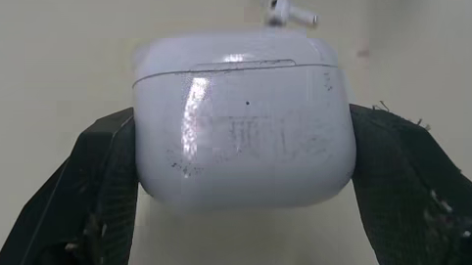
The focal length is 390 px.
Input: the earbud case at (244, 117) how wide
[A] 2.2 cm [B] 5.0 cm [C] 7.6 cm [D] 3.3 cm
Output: B
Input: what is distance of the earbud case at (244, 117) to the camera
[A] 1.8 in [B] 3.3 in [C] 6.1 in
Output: B
